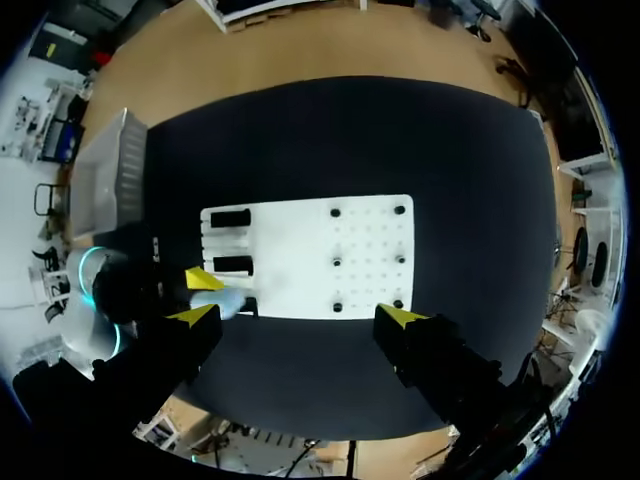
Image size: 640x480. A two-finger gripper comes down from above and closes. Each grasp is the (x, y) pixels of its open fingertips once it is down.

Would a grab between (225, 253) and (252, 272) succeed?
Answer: No

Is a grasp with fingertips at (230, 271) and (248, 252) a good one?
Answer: No

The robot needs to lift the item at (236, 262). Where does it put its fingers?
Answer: [[238, 246], [239, 276]]

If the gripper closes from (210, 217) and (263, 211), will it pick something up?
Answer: Yes

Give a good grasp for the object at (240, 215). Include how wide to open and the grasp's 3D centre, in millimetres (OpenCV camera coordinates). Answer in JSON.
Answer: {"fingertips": [[234, 204], [236, 234]], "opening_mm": 41, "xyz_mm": [-96, -20, 276]}

